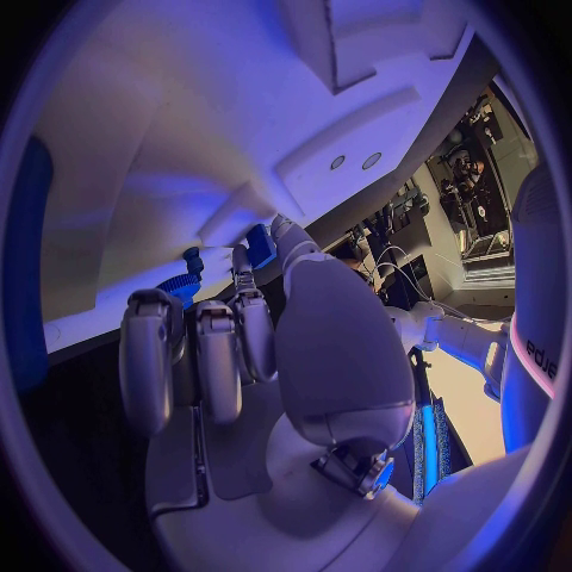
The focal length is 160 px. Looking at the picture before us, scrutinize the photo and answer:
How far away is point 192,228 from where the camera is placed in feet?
0.309

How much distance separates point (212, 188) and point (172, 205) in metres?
0.023

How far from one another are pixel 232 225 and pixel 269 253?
0.032 meters

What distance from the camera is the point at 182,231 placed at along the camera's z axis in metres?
0.091

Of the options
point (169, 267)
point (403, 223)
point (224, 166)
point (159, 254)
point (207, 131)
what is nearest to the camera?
point (207, 131)

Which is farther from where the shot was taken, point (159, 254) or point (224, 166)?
point (159, 254)

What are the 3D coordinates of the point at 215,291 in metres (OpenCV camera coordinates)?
(-0.122, 0.008, 0.280)

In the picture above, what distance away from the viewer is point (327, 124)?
73 millimetres

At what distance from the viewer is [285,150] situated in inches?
3.14

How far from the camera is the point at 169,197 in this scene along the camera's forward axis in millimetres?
62

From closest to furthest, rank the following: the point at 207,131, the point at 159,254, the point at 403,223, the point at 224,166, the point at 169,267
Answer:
the point at 207,131 < the point at 224,166 < the point at 159,254 < the point at 169,267 < the point at 403,223

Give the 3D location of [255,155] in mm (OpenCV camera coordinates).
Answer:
(-14, -54, 73)

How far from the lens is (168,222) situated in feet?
0.246

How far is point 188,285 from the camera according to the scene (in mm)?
145

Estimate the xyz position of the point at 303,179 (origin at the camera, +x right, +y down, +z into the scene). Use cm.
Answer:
(1.5, -5.8, 10.1)

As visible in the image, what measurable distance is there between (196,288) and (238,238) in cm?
7.3

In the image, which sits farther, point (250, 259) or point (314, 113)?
point (250, 259)

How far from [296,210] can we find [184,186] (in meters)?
0.116

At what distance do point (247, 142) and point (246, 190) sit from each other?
28 mm

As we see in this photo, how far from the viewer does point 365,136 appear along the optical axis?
83 millimetres

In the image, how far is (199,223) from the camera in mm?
95

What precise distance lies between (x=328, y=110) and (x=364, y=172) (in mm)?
95

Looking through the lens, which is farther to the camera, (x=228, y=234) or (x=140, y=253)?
(x=228, y=234)
